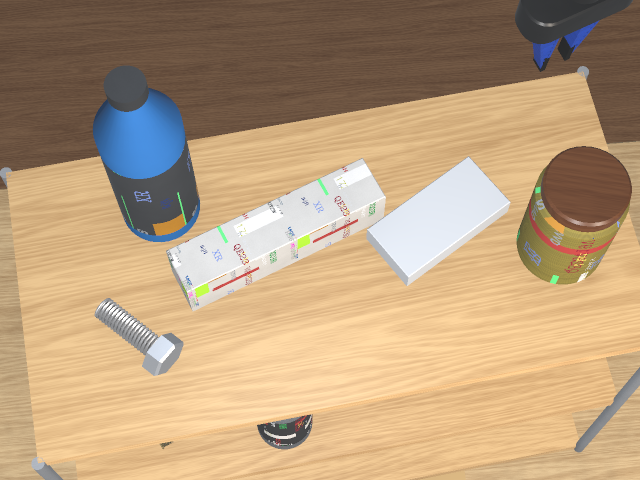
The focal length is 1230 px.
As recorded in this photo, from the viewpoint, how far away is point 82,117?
2.205 metres

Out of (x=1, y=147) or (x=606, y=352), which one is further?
(x=1, y=147)

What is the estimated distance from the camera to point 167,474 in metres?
1.150

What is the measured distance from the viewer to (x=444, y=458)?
4.411ft

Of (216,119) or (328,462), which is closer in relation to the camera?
(328,462)

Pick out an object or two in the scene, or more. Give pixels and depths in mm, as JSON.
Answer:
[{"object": "bottle", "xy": [146, 157], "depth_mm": 899}, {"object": "box", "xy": [277, 234], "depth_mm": 988}]

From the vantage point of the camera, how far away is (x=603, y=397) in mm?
1178

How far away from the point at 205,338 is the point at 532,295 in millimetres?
273

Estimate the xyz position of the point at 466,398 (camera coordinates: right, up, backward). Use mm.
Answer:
(141, -152, -1178)

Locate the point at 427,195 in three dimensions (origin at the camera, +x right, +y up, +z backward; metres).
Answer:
(0.090, 0.037, -1.030)

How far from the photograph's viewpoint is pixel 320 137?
107.6 centimetres

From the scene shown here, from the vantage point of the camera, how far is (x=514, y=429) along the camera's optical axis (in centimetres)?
135.7

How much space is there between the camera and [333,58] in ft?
7.385

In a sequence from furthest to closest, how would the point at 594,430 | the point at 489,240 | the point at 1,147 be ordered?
1. the point at 1,147
2. the point at 594,430
3. the point at 489,240

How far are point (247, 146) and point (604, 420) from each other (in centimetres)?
46.3

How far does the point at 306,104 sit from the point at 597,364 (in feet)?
3.694

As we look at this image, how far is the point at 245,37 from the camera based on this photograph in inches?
89.30

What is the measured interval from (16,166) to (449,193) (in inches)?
51.60
